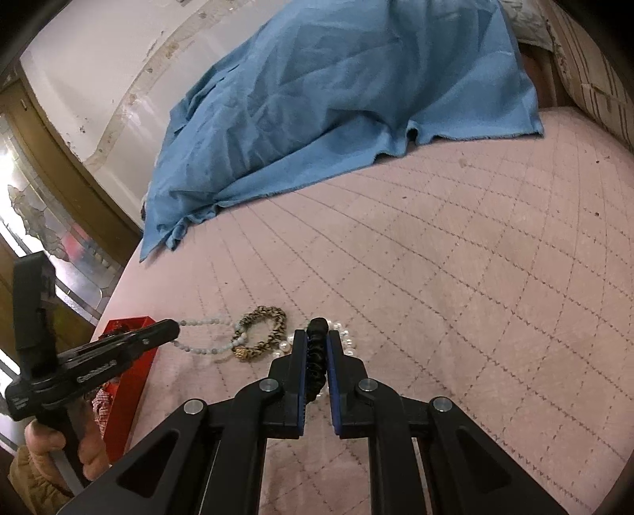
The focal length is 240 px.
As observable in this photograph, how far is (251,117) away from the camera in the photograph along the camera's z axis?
0.35 m

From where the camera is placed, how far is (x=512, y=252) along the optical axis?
0.14m

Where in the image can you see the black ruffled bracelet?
(316, 357)

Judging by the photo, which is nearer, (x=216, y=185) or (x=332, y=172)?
(x=332, y=172)

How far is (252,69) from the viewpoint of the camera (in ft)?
1.00

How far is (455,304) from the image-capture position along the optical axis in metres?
0.14

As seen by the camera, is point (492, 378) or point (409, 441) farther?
point (492, 378)

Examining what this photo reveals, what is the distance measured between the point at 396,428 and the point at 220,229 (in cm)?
43.6

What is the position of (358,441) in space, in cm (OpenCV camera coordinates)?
(2.8, 10.2, 11.9)

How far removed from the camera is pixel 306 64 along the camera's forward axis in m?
0.27

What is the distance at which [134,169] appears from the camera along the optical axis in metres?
0.89

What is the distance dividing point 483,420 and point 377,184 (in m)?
0.26

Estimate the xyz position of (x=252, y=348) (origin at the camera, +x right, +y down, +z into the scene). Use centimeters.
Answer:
(-5.3, 6.6, 20.1)

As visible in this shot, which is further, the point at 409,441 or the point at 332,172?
the point at 332,172

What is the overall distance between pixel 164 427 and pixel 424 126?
415 mm

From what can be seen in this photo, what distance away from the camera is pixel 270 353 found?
0.20m

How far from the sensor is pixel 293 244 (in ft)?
0.91

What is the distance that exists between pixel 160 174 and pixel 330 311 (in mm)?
701
